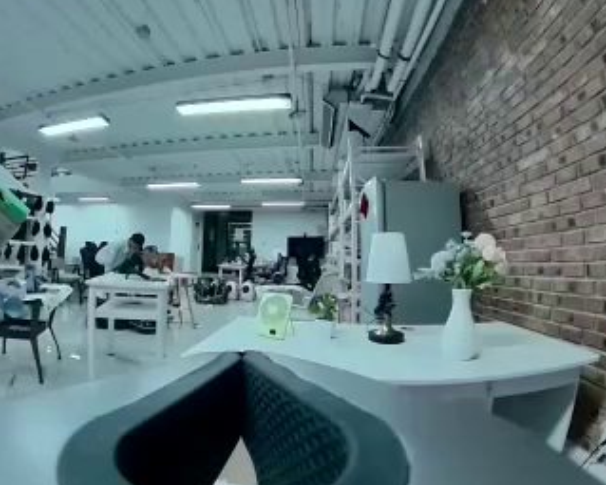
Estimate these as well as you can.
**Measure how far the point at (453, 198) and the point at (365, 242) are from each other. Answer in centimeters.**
63.3 centimeters

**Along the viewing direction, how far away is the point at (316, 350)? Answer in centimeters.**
90.4 centimeters

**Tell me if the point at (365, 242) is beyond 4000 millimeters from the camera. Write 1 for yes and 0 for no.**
0

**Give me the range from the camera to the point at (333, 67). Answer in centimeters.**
231.3 centimeters

